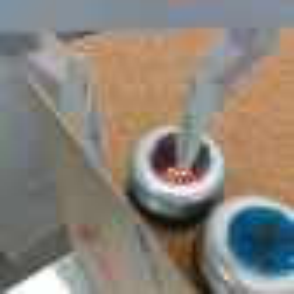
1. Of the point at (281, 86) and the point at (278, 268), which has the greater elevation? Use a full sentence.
Of the point at (281, 86) and the point at (278, 268), the point at (278, 268) is higher.
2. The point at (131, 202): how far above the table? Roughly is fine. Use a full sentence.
Relative to the table, the height of the point at (131, 202) is 0 in.
